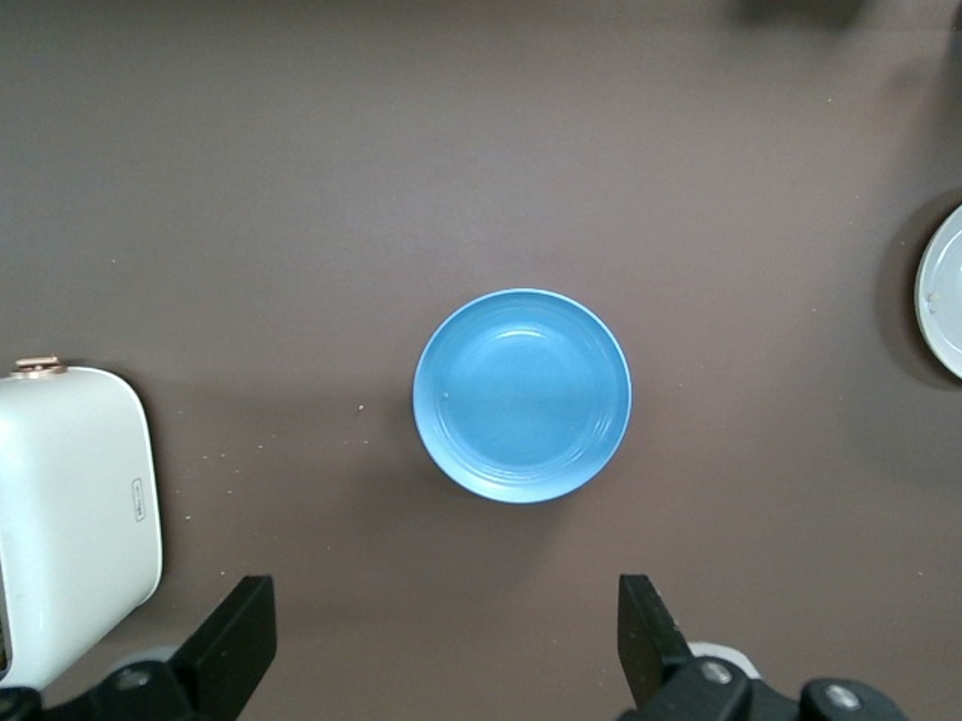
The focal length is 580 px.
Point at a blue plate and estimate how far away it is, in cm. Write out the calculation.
Position in the image: (522, 382)
Opposite edges: (414, 396), (630, 396)
Apparent span = 630 - 414 = 216 px
Physical span ~ 19.7 cm
Distance from the camera = focal length * physical span / apparent span = 580 * 19.7 / 216 = 52.9 cm
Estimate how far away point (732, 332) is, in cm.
55.5
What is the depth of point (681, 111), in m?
0.53
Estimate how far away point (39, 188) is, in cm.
51.5
